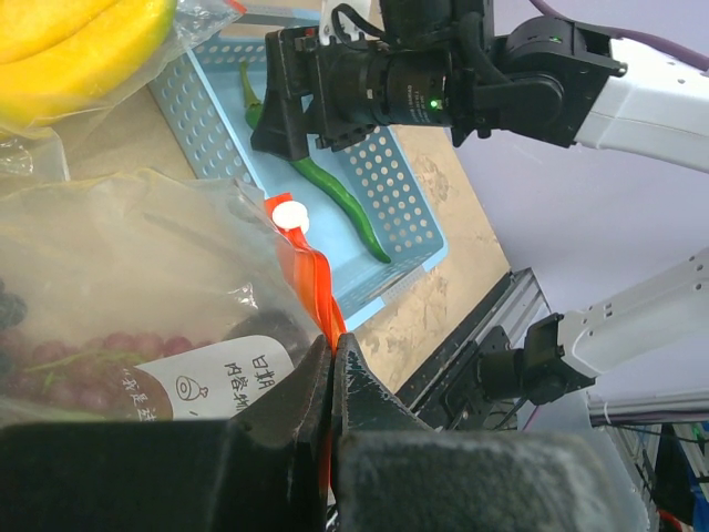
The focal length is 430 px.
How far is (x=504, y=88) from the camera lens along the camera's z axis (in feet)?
0.890

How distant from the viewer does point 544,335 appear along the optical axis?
51.3cm

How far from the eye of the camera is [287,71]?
33.7cm

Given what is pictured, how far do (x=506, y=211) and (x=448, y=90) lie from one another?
0.531 meters

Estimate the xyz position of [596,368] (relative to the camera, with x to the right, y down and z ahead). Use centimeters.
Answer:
(25.8, 10.8, 46.7)

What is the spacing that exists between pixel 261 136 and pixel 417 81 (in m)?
0.165

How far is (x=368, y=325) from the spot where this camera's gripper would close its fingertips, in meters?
0.340

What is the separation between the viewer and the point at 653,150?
283 millimetres

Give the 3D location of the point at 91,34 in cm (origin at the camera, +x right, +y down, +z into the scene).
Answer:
(-16.9, -14.7, 26.7)

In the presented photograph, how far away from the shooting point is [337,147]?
382 millimetres

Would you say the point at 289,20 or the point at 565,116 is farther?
the point at 289,20

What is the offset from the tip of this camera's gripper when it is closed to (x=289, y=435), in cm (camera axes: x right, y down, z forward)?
(-0.3, 0.1, -8.1)

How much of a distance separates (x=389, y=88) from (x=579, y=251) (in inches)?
22.16

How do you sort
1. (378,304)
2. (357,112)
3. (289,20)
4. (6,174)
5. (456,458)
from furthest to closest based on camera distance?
1. (289,20)
2. (378,304)
3. (357,112)
4. (6,174)
5. (456,458)

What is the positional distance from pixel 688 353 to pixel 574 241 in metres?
0.254

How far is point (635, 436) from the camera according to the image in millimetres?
940

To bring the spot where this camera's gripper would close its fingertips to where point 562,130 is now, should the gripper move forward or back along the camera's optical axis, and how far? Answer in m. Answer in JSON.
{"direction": "forward", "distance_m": 0.136}

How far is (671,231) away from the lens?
0.650 meters

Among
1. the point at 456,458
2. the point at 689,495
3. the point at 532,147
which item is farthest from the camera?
the point at 689,495

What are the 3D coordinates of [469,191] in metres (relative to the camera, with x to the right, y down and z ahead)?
(0.190, -0.137, 0.753)

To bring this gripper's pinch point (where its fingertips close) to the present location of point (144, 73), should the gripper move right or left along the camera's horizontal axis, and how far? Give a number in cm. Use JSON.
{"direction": "left", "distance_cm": 14.3}

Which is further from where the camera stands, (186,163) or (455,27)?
(186,163)

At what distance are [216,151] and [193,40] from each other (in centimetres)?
8.3

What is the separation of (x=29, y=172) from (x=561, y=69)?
32.6 centimetres

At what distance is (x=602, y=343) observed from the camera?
0.445 m

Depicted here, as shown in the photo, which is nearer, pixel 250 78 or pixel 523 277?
pixel 250 78

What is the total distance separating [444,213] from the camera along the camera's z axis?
677mm
